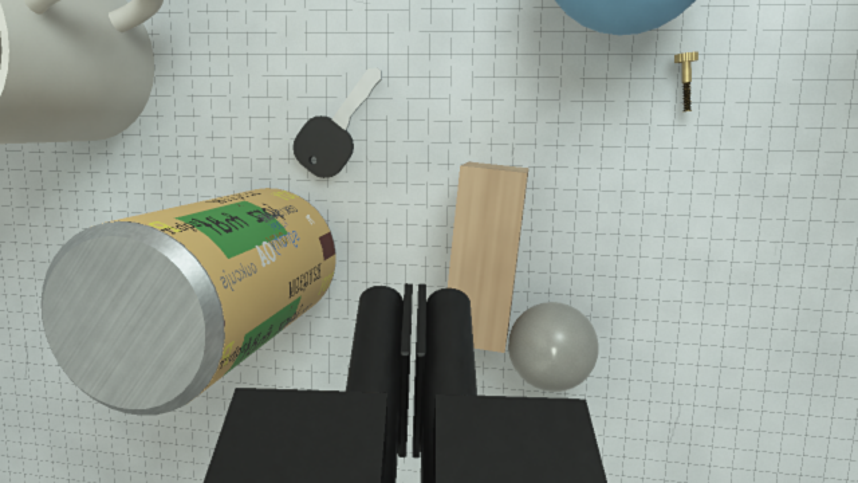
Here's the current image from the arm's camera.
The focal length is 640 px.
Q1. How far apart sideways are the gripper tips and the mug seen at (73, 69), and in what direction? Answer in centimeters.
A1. left 14.6 cm

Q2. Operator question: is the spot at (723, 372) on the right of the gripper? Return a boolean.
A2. true

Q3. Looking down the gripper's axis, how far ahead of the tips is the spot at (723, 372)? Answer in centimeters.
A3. 13.3 cm

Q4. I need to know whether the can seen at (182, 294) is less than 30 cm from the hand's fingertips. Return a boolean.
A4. true

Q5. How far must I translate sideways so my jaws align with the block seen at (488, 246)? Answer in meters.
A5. right 0.027 m

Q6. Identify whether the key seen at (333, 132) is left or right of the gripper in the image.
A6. left

